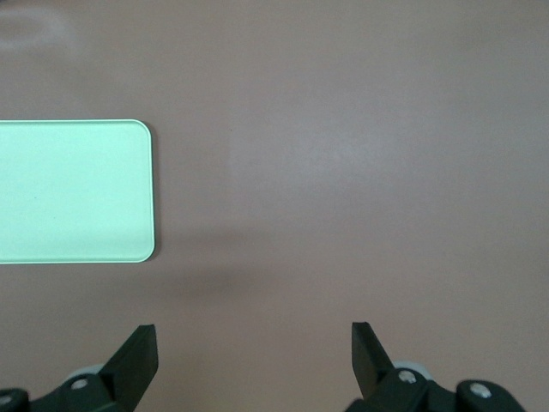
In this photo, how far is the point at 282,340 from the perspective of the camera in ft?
2.118

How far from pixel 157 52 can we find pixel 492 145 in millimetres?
649

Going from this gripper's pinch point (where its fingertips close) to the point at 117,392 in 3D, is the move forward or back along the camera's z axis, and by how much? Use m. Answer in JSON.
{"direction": "back", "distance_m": 0.050}

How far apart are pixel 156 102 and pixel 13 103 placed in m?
0.267

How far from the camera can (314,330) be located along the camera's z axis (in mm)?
644

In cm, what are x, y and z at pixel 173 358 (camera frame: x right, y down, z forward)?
(-20.2, 29.6, 64.7)

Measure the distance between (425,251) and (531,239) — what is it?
20.7 centimetres

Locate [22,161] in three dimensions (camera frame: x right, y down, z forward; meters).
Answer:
(-0.473, -0.085, 0.612)

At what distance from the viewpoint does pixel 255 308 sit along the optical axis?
641 millimetres

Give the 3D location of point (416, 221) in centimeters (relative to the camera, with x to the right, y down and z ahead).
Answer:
(26.6, 2.8, 63.0)

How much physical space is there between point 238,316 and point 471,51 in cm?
66.2

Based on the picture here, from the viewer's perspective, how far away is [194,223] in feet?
2.064

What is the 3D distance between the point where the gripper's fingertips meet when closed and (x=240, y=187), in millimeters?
474

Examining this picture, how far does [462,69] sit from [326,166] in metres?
0.309

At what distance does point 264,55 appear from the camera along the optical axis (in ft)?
1.993

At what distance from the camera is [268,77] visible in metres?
0.610

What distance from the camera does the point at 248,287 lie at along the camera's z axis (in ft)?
2.093

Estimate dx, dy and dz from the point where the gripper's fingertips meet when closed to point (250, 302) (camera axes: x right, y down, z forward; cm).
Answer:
(-4.1, 12.4, 47.6)

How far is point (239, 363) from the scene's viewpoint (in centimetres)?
64.9

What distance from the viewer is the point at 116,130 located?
613 millimetres

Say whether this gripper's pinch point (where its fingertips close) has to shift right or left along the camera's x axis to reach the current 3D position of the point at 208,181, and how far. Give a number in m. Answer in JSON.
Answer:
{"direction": "left", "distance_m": 0.118}
